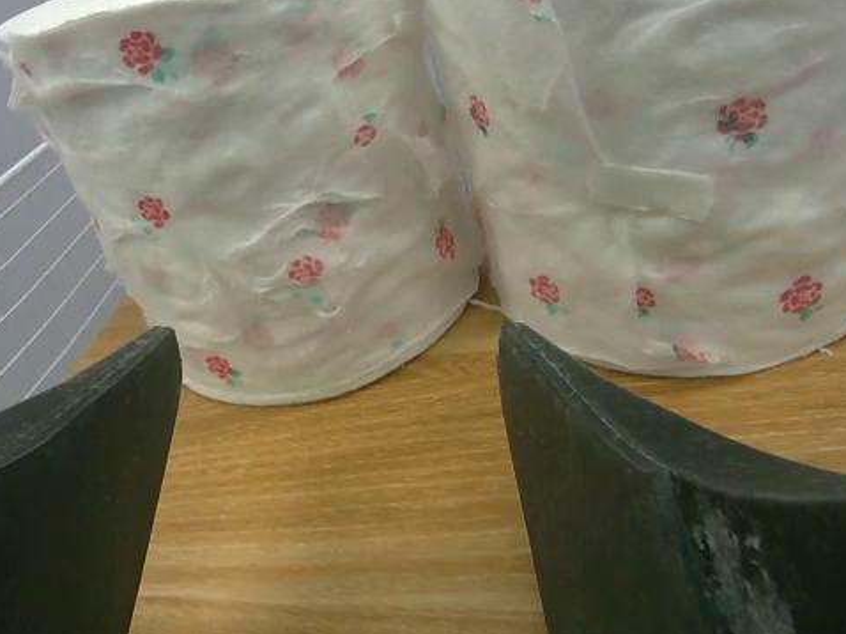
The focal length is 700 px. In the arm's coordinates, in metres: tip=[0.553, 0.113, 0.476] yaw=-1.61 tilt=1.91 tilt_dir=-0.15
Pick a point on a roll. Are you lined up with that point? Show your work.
Roll: at (230, 98)
Going straight down, the gripper lands at: (391, 472)
Error right in the image ≈ -0.007 m
Error up in the image ≈ 0.024 m
Image right, in the arm's axes = (cos(yaw), sin(yaw)) = (cos(-1.61), sin(-1.61)) = (-0.039, -0.999)
Image up, in the arm's axes = (-sin(yaw), cos(yaw)) = (0.999, -0.039)
Move = error right × image right + error up × image up = -0.007 × (-0.039, -0.999) + 0.024 × (0.999, -0.039) = (0.024, 0.006) m
Goal = tip + move = (0.553, 0.113) + (0.024, 0.006) = (0.577, 0.119) m
Distance to move = √(0.024² + 0.006²) = 0.025 m
Lined up (within 0.02 m)? 0.025 ≥ 0.02, so no
